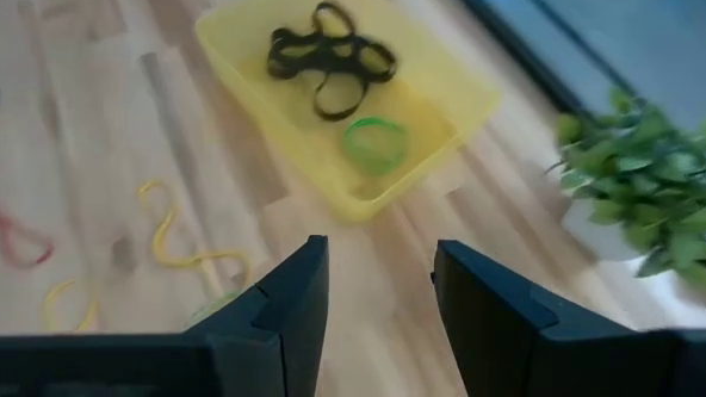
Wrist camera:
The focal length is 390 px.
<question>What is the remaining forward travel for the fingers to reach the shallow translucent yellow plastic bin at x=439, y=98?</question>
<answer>333 millimetres</answer>
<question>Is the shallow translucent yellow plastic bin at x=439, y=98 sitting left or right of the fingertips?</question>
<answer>Right</answer>
